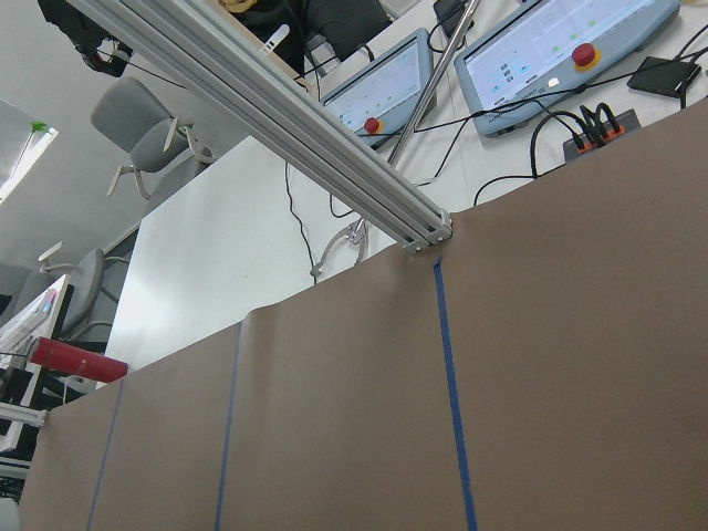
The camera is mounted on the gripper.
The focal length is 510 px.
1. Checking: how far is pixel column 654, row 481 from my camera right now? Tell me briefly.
Looks like 39.5 cm.
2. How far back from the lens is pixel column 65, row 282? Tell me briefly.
Estimated at 210.2 cm.
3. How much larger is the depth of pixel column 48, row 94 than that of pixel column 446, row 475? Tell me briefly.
My estimate is 224.0 cm.
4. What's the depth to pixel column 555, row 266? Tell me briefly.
Estimated at 52.6 cm.
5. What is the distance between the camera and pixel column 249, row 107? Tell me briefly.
I'd say 46.2 cm.
